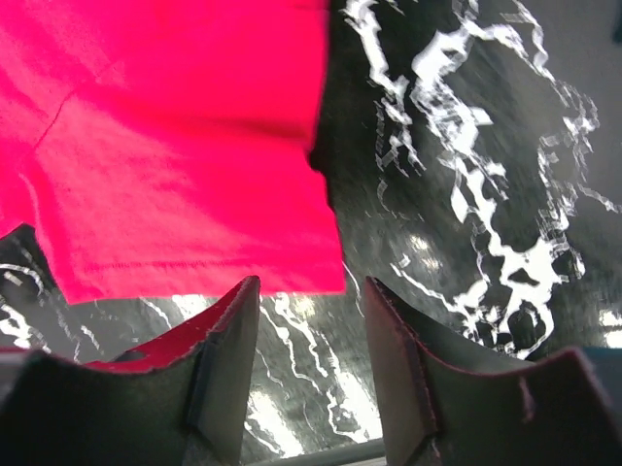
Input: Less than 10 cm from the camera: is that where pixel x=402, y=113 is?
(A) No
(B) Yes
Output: (A) No
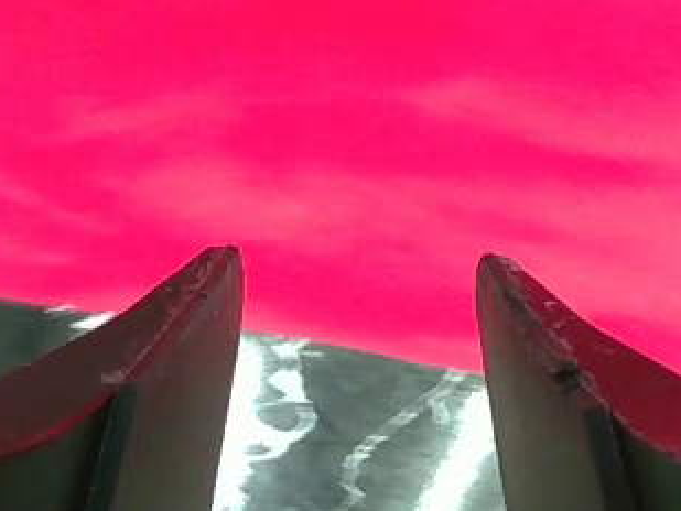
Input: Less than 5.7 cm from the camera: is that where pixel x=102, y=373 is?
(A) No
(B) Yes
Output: (A) No
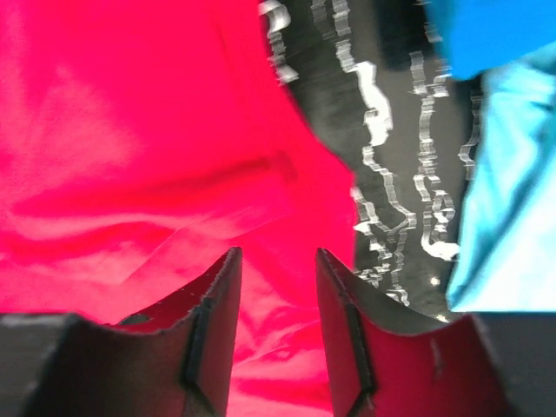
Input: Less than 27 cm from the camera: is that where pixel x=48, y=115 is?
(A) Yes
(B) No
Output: (A) Yes
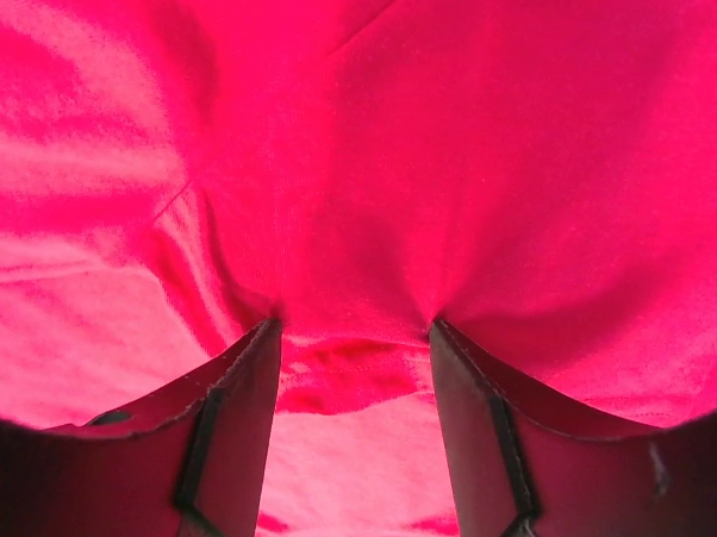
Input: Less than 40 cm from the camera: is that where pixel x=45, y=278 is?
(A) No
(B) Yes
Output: (B) Yes
